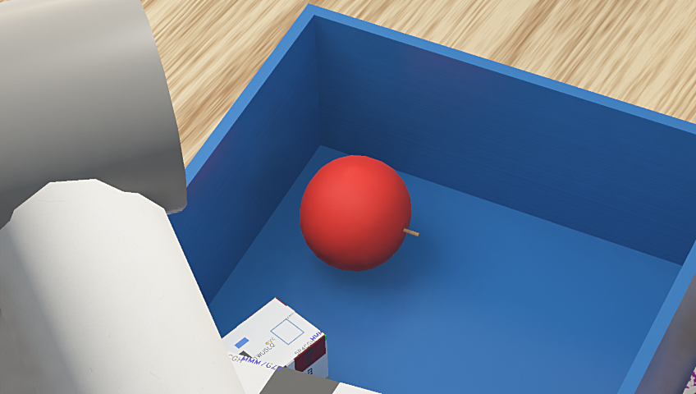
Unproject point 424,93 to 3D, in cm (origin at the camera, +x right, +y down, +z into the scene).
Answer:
(4.9, -6.5, 138.3)

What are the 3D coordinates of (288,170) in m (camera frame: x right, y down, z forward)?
(-0.039, -0.017, 1.424)

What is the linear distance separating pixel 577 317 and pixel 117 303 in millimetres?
717

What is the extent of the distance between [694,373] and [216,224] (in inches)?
12.03

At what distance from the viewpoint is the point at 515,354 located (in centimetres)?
133.7

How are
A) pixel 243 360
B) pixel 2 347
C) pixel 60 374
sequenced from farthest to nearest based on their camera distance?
pixel 243 360 → pixel 2 347 → pixel 60 374

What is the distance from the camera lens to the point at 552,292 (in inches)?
53.93

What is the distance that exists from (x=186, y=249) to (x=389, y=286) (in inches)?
5.62

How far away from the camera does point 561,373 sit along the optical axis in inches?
52.18

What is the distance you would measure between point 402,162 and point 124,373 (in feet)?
2.556

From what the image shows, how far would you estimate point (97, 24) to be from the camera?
2.229 ft

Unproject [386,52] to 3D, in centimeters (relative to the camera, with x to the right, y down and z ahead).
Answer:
(2.4, -9.1, 137.2)

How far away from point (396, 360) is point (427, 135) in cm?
15.9

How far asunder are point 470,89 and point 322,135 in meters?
0.137

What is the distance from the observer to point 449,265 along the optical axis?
4.553 feet

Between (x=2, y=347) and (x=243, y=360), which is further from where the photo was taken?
(x=243, y=360)

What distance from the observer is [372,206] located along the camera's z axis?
1.337 meters

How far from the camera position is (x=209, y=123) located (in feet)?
4.876

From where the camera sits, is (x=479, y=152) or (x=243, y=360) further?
(x=479, y=152)

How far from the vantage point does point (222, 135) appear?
4.290 feet

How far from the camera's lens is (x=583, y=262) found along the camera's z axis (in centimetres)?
138.7

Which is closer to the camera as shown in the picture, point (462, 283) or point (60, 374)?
point (60, 374)

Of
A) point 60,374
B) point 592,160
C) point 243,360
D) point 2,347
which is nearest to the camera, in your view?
point 60,374
